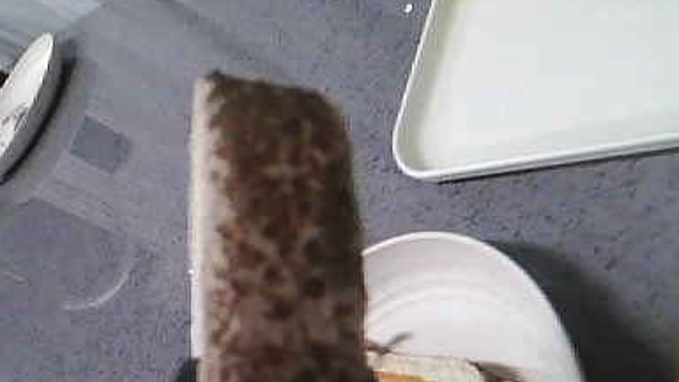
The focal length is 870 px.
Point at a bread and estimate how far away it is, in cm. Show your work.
Location: (274, 310)
Opposite edges: (196, 350), (364, 345)
Span in the image = sqrt((364 - 196)^2 + (350 - 345)^2) = 168 px
Real span: about 1.8 cm
Distance from the camera = focal length * real span / span in the image = 870 * 1.8 / 168 = 9.3 cm
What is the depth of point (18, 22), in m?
1.26
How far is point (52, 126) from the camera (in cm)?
104.4
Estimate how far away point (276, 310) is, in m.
0.09
